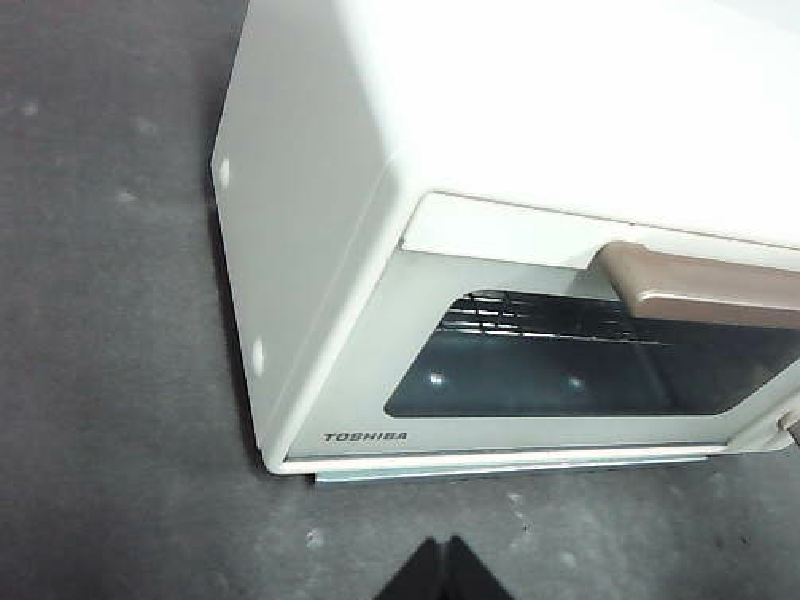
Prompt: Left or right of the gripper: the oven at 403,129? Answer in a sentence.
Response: The side of the gripper that the oven at 403,129 is on is the left.

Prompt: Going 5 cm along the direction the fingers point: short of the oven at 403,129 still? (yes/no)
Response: Yes.

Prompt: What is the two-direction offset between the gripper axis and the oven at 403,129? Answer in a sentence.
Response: It's 1.3 cm left and 6.6 cm up in the gripper's frame.

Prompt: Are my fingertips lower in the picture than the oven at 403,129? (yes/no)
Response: Yes.

